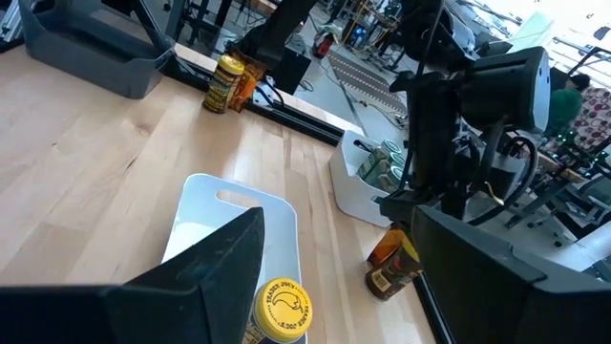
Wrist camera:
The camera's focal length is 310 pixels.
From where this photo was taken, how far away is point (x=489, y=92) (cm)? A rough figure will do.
approximately 29 centimetres
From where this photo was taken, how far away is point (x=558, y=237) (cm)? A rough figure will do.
approximately 369 centimetres
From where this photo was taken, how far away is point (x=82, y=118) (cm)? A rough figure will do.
approximately 44 centimetres
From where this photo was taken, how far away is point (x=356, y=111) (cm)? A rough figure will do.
approximately 373 centimetres
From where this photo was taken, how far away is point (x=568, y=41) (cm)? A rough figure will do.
approximately 387 centimetres
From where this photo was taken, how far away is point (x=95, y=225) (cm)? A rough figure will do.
approximately 34 centimetres
